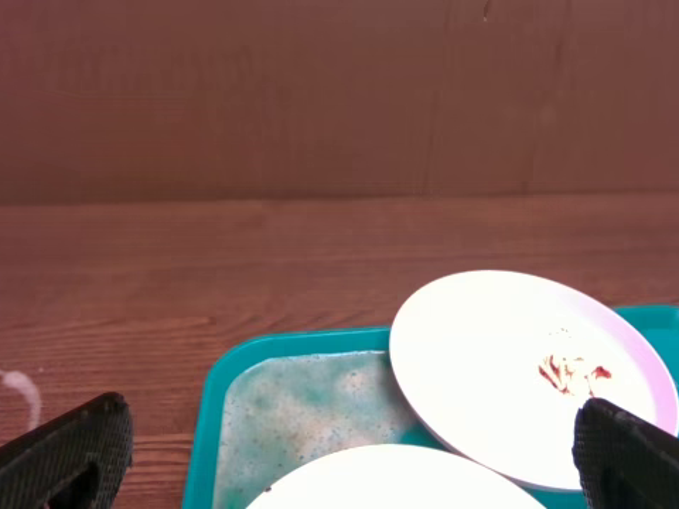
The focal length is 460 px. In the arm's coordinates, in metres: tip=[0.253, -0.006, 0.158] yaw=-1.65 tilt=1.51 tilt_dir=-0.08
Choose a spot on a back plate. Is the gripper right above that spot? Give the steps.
Back plate: pixel (521, 369)
Spot straight below the gripper: below the image
Gap right in the image ≈ 0.126 m
Gap up in the image ≈ 0.184 m
Image right, in the arm's axes = (cos(yaw), sin(yaw)) = (cos(-1.65), sin(-1.65)) = (-0.079, -0.997)
Image up, in the arm's axes = (-sin(yaw), cos(yaw)) = (0.997, -0.079)
Move = gap right × image right + gap up × image up = 0.126 × (-0.079, -0.997) + 0.184 × (0.997, -0.079) = (0.173, -0.140) m
Target = tip + move = (0.253, -0.006) + (0.173, -0.140) = (0.426, -0.146) m
Length of the move = √(0.173² + (-0.140)²) = 0.223 m
Lined up (within 0.02 m)? 0.223 ≥ 0.02, so no
